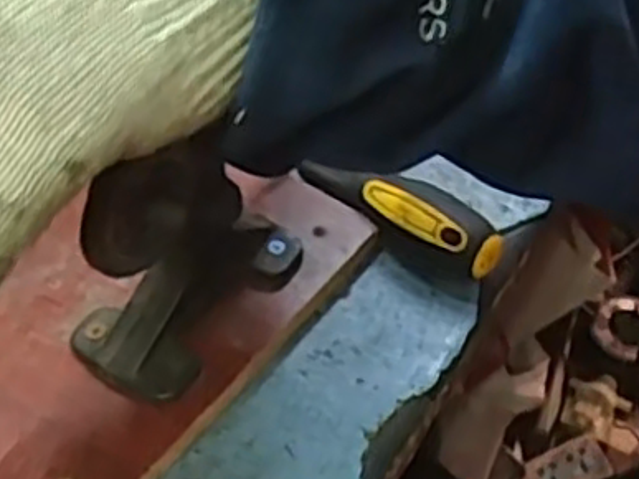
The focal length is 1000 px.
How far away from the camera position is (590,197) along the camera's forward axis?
319 millimetres

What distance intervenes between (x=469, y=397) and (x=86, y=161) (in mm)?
804

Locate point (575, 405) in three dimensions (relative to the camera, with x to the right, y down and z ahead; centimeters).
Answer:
(33.0, 21.3, 127.1)

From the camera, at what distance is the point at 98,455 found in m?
0.39

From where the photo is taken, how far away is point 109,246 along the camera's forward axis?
306 millimetres

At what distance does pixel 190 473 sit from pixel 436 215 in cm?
14.6

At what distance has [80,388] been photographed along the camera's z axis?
406mm

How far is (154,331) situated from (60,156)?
17.5 centimetres

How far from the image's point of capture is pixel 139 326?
0.41 meters

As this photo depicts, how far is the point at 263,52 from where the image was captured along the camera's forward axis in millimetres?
243

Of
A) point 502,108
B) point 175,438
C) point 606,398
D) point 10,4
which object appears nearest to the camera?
point 10,4

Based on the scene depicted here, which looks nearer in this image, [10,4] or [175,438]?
[10,4]

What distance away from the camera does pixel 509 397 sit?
101.7cm

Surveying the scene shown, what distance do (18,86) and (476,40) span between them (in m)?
0.12

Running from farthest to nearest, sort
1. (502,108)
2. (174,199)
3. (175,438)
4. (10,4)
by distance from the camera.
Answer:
(175,438)
(174,199)
(502,108)
(10,4)

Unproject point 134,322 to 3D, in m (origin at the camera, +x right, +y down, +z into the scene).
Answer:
(-0.072, 0.032, 0.406)

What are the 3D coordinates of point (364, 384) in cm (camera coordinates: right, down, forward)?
(1.9, 5.9, 41.7)

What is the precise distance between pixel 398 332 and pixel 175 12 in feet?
0.75

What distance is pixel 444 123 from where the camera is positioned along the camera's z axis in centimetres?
28.0

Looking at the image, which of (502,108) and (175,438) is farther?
(175,438)

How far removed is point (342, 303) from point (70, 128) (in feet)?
0.73

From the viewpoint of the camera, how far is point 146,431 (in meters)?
0.39
